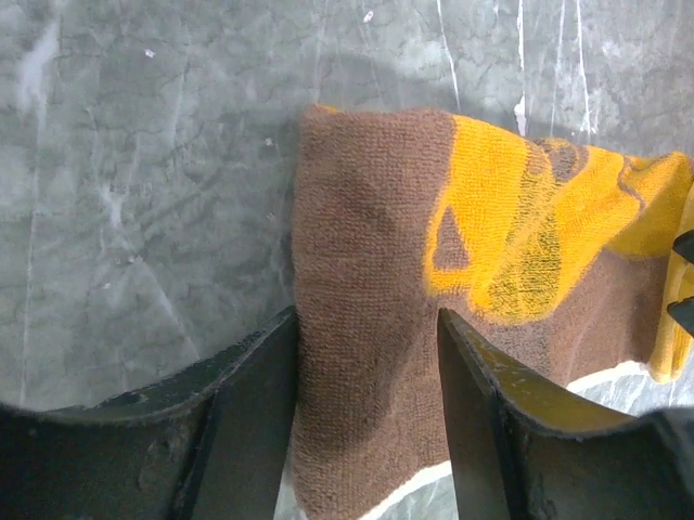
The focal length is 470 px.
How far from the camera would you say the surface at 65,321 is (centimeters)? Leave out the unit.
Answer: 12.0
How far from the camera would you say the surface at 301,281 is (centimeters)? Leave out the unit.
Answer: 13.6
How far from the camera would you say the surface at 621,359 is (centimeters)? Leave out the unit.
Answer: 24.2
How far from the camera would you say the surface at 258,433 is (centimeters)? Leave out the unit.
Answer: 9.8
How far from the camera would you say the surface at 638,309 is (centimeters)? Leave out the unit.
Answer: 24.2
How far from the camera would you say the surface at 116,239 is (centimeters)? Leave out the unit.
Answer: 12.4
